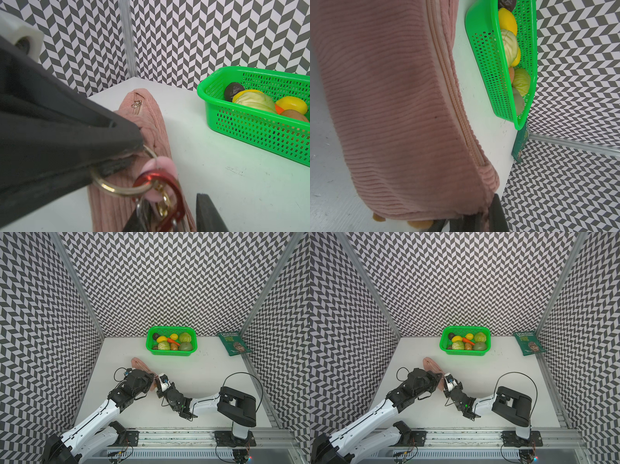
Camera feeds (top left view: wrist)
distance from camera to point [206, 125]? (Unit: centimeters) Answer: That's 39.6 cm.
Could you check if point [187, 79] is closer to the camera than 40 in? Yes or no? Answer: Yes
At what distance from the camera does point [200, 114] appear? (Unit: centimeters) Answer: Its depth is about 44.4 cm.
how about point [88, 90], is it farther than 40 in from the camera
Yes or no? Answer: No
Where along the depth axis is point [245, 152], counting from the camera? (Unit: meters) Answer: 0.317 m, roughly.
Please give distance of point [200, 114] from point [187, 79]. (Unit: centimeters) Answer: Estimated: 19.3 cm.
